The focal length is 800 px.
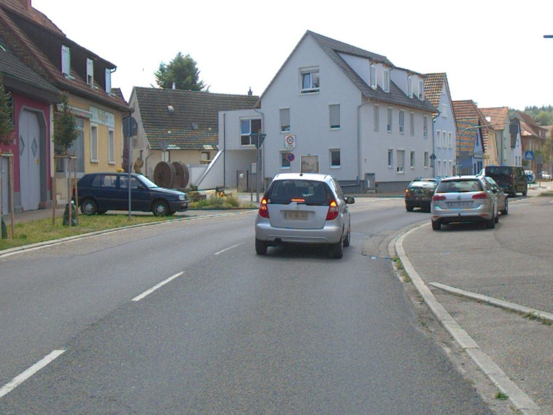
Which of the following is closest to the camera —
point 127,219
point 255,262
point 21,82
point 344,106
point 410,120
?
point 255,262

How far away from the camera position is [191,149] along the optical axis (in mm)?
78169

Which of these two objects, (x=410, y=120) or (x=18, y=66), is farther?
(x=410, y=120)

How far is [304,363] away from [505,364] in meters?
1.69

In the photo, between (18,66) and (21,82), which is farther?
(18,66)

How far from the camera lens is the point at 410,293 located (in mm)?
11154

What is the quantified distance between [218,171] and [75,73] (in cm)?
3320

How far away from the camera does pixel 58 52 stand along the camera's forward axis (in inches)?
1354

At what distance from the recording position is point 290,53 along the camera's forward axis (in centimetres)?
5924

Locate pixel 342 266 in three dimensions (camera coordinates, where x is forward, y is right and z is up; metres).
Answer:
(14.33, 1.17, -1.00)

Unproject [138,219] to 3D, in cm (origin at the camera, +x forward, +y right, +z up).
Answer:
(2423, -417, -35)

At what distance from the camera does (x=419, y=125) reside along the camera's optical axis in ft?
220

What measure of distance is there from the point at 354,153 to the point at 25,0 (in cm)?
2531

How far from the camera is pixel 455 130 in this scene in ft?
254

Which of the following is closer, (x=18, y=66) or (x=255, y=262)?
(x=255, y=262)

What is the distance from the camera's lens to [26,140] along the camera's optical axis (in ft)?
98.8

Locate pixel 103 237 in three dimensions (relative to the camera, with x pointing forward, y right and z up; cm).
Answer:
(1885, -407, -68)

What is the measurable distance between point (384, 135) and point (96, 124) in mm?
26613

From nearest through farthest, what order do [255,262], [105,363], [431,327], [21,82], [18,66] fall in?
1. [105,363]
2. [431,327]
3. [255,262]
4. [21,82]
5. [18,66]

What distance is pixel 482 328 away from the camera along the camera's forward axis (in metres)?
8.42

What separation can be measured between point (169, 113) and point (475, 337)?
73400 millimetres

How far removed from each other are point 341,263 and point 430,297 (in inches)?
168

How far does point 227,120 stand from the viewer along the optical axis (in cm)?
7047
